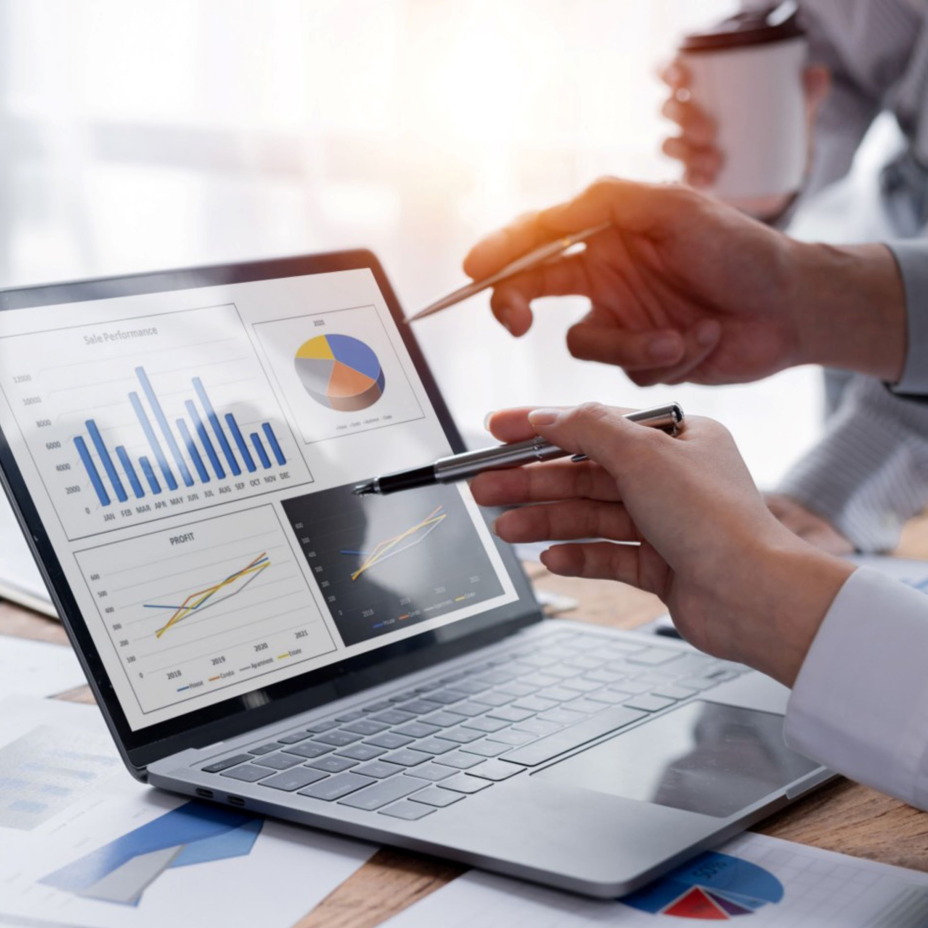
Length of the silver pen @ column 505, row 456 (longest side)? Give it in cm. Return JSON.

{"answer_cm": 13.5}

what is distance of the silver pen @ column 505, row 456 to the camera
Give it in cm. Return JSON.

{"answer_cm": 74.0}

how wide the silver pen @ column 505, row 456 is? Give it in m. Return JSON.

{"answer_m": 0.009}

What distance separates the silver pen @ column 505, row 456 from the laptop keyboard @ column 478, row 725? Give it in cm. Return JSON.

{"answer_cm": 10.8}

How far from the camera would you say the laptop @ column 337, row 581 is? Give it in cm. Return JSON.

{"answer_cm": 78.1}

